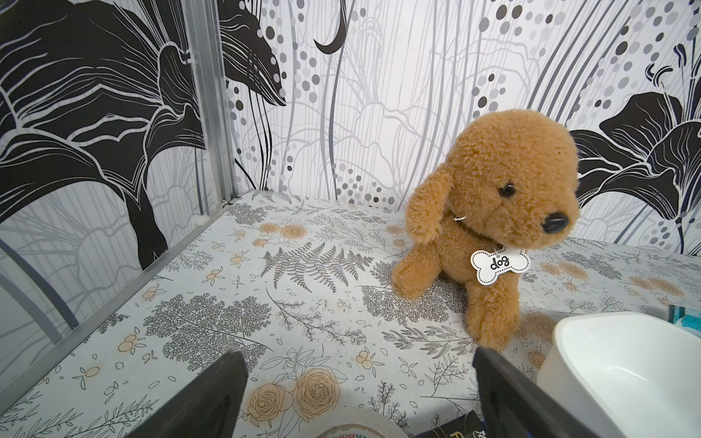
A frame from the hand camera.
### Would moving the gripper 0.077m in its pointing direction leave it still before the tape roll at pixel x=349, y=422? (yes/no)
no

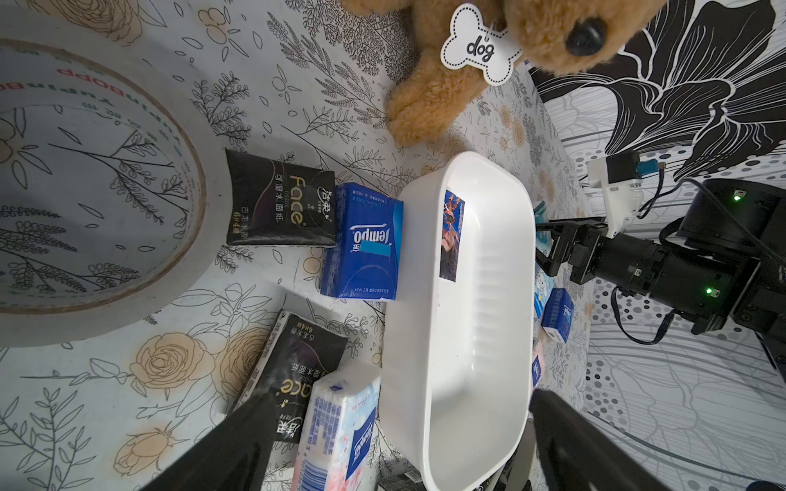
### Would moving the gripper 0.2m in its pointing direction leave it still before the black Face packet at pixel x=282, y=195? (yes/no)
no

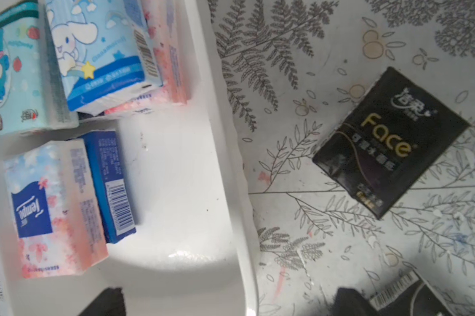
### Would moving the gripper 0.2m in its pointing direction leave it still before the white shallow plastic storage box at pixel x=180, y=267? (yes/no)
no

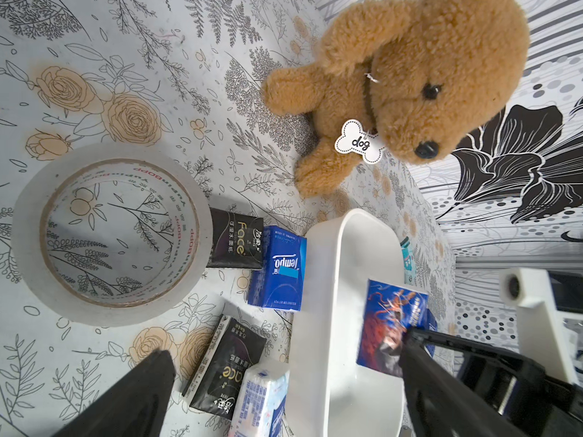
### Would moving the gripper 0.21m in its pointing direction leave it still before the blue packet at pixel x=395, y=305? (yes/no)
no

